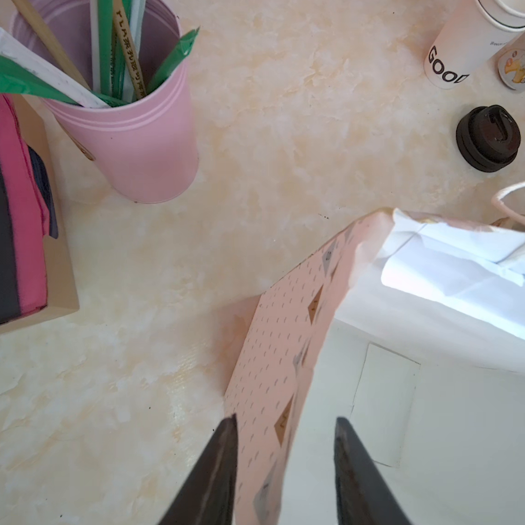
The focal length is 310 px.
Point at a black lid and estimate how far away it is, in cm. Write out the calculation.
Location: (490, 138)
Endpoints: (472, 110), (505, 166)
Span in the image = √((505 - 472)² + (166 - 110)²) = 65 px
True span ≈ 8.8 cm
Distance = focal length × true span / span in the image = 310 × 8.8 / 65 = 42.0 cm
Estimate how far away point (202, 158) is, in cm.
37.0
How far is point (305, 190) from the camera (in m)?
0.388
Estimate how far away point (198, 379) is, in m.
0.324
